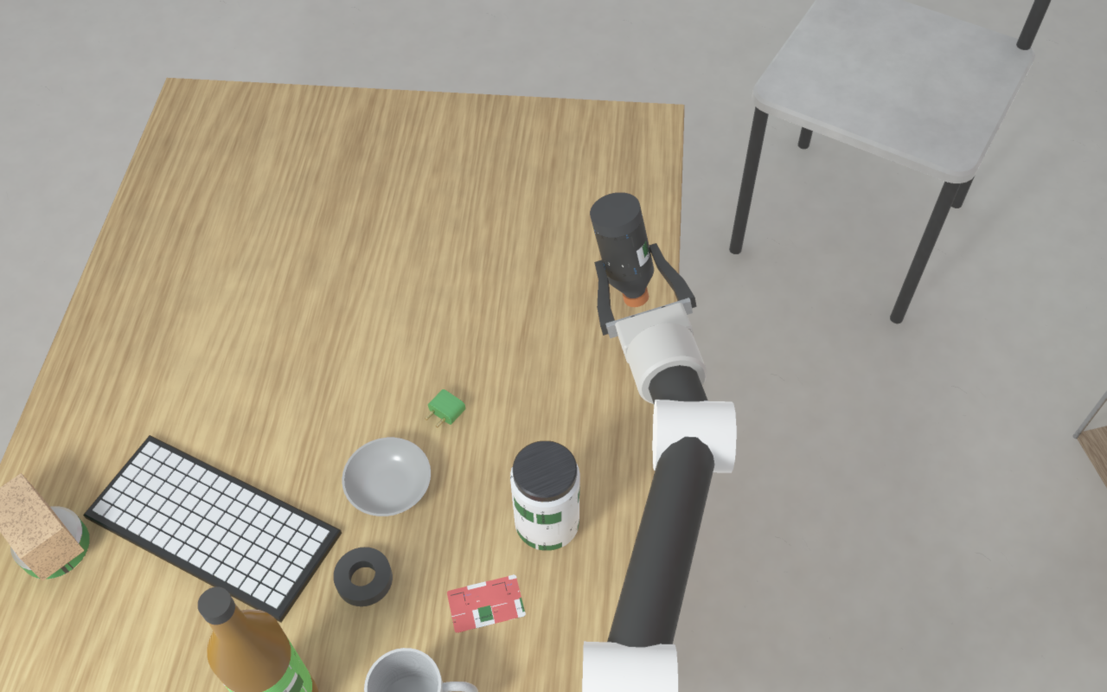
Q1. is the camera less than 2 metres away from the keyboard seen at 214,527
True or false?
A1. true

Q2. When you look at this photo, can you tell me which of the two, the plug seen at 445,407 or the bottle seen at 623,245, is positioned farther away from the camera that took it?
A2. plug

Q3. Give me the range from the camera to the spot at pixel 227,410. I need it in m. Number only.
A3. 1.46

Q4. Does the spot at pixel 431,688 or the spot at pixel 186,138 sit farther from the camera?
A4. spot at pixel 186,138

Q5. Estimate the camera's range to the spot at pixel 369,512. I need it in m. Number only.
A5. 1.34

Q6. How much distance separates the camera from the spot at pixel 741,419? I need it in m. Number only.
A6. 2.19

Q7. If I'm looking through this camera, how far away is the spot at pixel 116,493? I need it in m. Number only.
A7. 1.37

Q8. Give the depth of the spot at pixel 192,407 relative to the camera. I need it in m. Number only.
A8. 1.47

